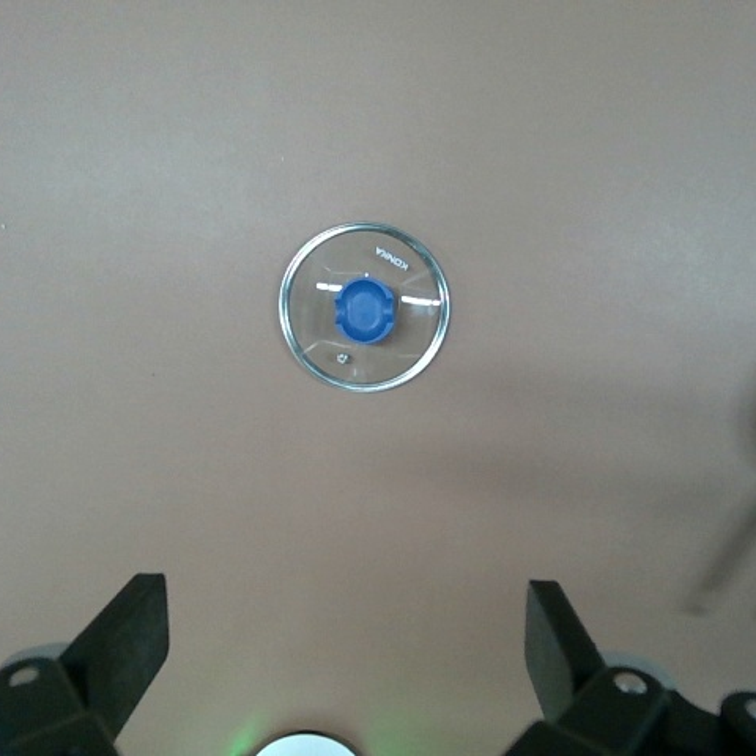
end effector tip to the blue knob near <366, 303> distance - 0.429 metres
